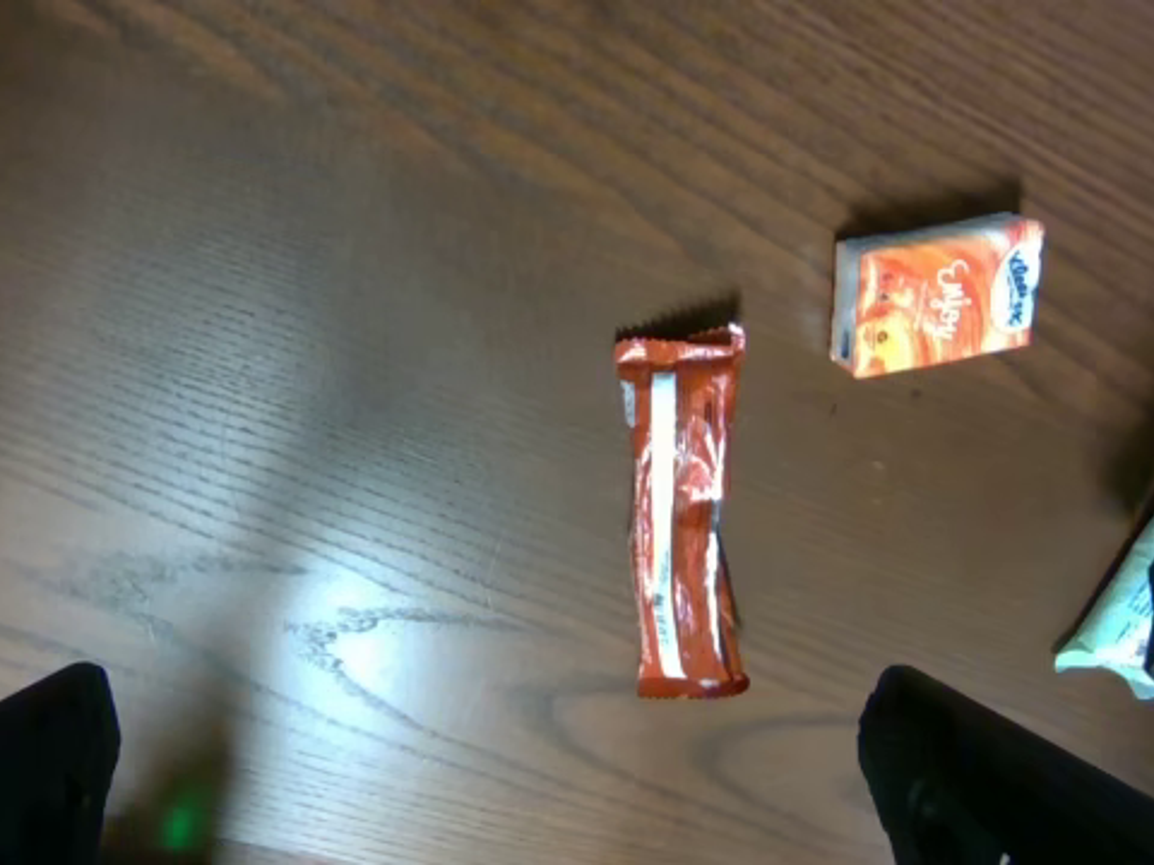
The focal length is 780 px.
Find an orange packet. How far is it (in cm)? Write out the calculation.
Location: (938, 284)
Endpoints: (927, 231), (949, 362)
Size in pixels = sqrt((949 - 927)**2 + (362 - 231)**2) = 133 px
Physical size ~ 5.2 cm
Distance = focal length * physical size / size in pixels = 780 * 5.2 / 133 = 30.5 cm
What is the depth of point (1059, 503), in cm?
37.5
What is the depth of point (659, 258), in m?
0.31
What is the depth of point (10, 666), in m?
0.35
